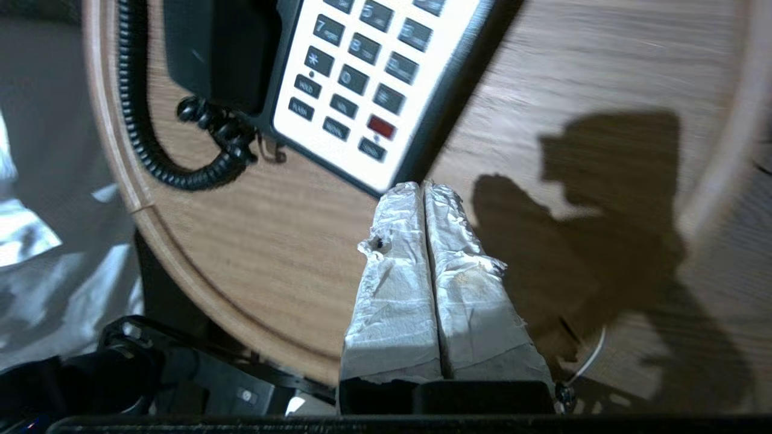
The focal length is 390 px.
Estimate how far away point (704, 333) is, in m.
0.180
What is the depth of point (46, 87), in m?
0.502
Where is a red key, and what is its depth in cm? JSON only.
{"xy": [379, 125], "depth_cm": 17.4}
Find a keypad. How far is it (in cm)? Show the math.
Position in the image: (363, 47)
Opposite edges: (351, 41), (378, 55)
Size in the image = √((378 - 351)² + (55 - 41)²) = 30 px
Physical size ≈ 1.3 cm
Distance from the camera = focal length · physical size / size in the image = 390 · 1.3 / 30 = 16.9 cm
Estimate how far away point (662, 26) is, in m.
0.159
